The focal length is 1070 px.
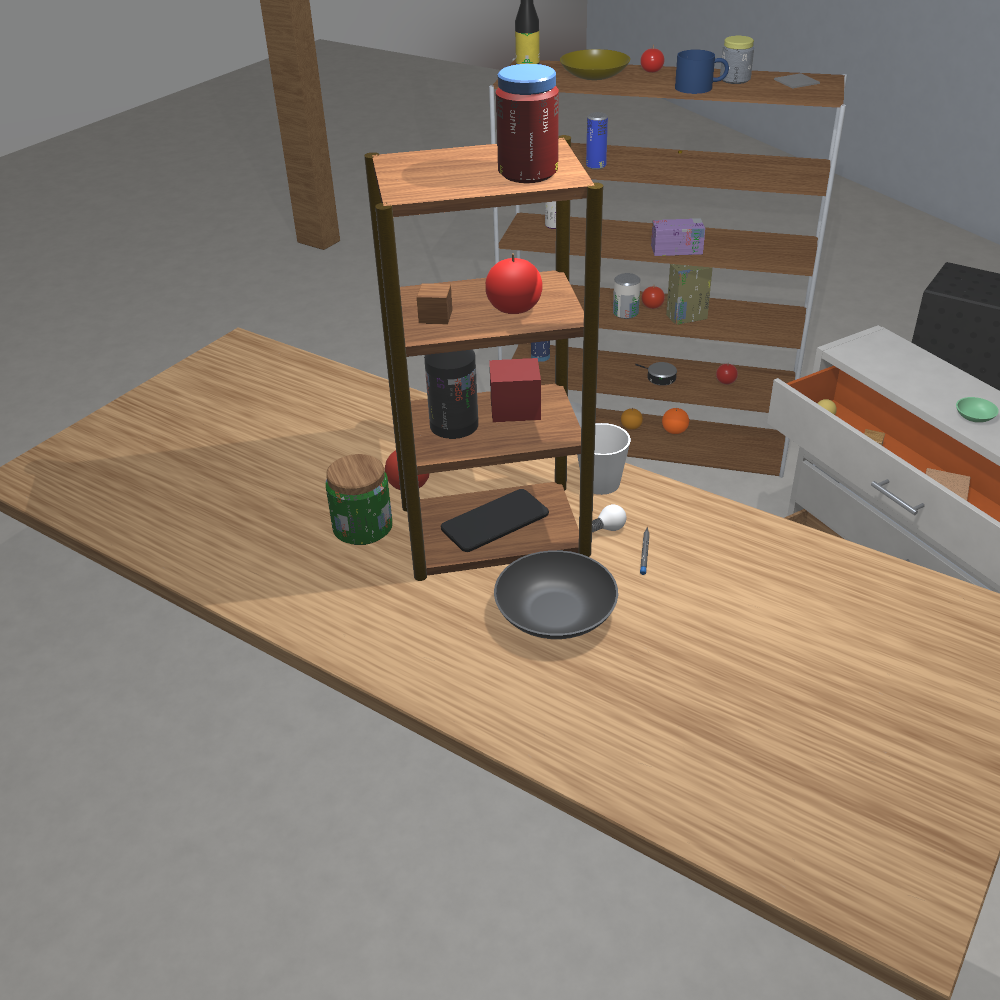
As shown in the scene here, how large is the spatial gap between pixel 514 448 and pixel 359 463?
25.1 centimetres

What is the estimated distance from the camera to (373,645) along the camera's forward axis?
1378 mm

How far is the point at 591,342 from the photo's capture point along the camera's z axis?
128.8cm

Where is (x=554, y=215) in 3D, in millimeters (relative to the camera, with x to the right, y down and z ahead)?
(153, -799, 2998)

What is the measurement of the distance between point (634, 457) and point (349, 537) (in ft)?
6.082

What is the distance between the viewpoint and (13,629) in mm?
2743

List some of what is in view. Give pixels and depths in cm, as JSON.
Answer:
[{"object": "cube", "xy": [434, 303], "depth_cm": 128.1}, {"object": "phone", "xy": [494, 520], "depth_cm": 153.7}]

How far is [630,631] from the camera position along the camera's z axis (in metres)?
1.385

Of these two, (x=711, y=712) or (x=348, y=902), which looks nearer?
(x=711, y=712)

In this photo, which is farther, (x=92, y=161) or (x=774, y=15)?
(x=92, y=161)

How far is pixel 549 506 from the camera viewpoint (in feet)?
5.160

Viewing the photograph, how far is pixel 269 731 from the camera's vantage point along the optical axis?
2.455 meters

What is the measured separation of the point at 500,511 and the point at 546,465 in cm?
15.9

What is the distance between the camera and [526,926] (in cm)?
205.8

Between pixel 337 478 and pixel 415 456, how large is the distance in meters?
0.182

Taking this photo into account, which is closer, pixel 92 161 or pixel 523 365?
pixel 523 365

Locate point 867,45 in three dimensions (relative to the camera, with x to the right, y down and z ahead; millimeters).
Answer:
(1581, -1955, 4592)

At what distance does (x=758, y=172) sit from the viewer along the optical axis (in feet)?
9.024
